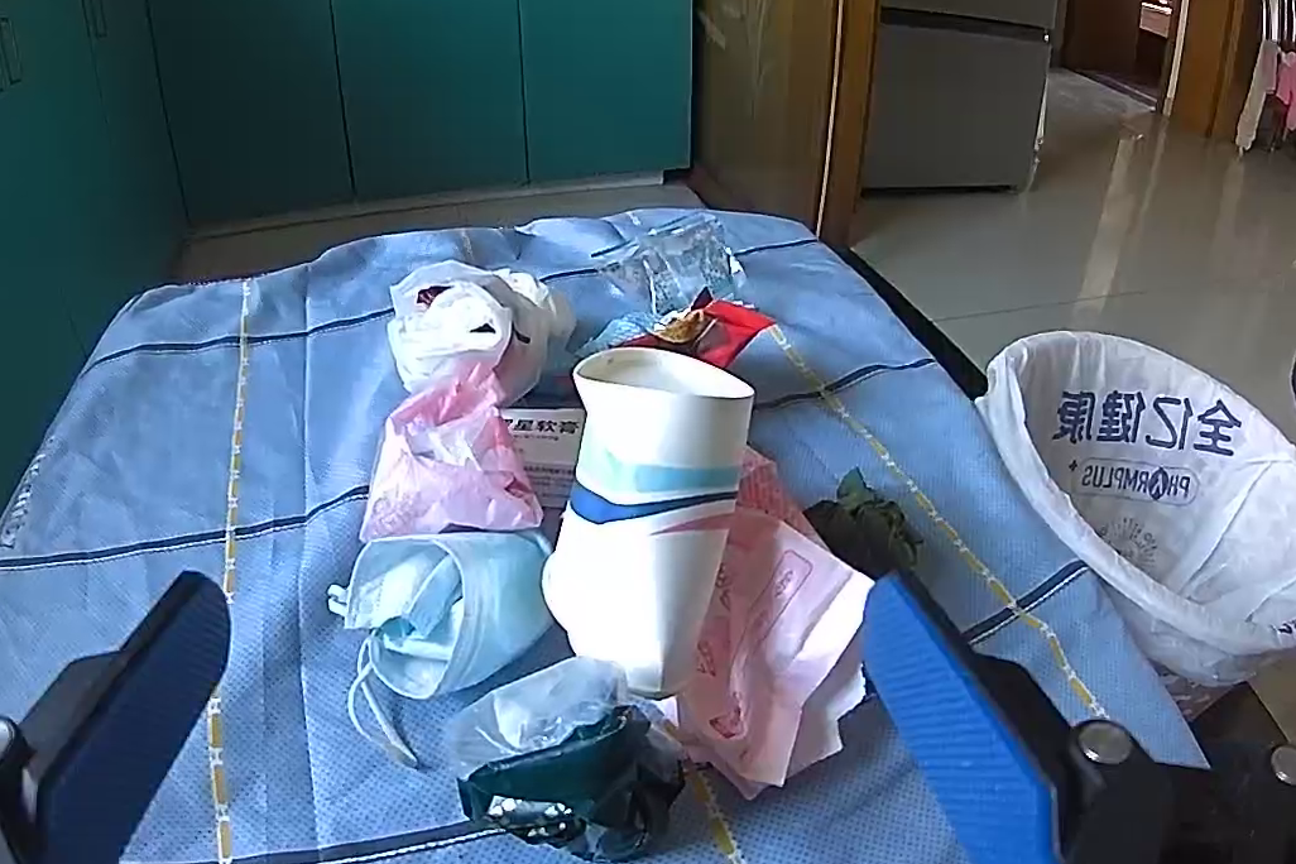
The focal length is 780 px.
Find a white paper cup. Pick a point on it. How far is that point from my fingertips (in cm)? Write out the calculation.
Where the fingertips would meet: pixel (542, 563), depth ≈ 13.1 cm
White paper cup: pixel (633, 566), depth ≈ 20.8 cm
Forward = object depth - fingertip depth = 20.8 - 13.1 = 7.7 cm
Right of the fingertips ≈ 2.5 cm
Down from the fingertips ≈ 2.2 cm
Total distance = sqrt(forward^2 + right^2 + down^2) = sqrt(7.7^2 + 2.5^2 + 2.2^2) = 8.4 cm
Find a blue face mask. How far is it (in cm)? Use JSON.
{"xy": [444, 606], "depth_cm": 25.5}
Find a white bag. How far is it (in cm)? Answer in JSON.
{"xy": [507, 321], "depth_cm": 30.5}
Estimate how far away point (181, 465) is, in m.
0.369
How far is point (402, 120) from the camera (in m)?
1.734
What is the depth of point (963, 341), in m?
1.358
